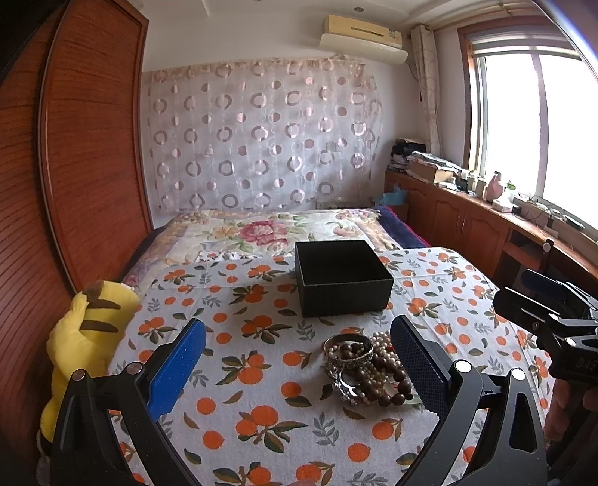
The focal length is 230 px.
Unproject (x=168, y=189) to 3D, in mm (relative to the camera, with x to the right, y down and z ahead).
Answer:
(-1276, -635, 1926)

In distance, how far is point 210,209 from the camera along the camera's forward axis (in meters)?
2.11

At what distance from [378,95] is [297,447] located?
252.3 cm

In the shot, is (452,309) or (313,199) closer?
(452,309)

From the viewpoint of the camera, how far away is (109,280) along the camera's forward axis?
0.74 metres

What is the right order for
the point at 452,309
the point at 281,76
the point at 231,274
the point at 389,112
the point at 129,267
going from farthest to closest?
the point at 389,112
the point at 281,76
the point at 129,267
the point at 231,274
the point at 452,309

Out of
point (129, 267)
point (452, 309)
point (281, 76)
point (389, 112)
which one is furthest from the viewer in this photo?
point (389, 112)

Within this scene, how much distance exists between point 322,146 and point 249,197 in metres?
0.85

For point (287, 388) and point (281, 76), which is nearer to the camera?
point (287, 388)

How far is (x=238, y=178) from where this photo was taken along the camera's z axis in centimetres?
202.5

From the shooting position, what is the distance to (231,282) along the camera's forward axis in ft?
1.27

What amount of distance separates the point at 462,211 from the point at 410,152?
35.20 inches

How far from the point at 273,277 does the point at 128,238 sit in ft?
3.24

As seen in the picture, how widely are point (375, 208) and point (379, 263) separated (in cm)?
134.7

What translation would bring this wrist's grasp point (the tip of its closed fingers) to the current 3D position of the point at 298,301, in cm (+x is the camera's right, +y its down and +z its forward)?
(0.0, 3.7, 21.6)

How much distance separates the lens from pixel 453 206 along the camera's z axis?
4.448ft

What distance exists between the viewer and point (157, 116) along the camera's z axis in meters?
1.57

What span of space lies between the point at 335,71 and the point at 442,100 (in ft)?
3.54

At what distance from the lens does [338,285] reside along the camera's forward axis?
0.948 feet

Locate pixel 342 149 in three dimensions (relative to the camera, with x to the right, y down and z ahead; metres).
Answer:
(0.423, -1.006, 2.026)

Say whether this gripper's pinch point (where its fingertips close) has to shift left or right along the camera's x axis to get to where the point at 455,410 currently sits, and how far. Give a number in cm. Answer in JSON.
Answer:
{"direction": "right", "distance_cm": 4.5}

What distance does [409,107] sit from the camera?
6.105 feet

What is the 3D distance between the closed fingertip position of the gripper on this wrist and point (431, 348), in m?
0.08

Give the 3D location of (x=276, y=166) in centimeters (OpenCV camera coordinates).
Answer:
(-21.0, -81.6, 203.5)

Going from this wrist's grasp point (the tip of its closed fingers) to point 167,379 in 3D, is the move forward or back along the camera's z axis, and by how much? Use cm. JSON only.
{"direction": "back", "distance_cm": 6.4}

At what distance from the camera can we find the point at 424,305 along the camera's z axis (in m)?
0.33

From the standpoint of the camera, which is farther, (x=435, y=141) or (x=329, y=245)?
(x=435, y=141)
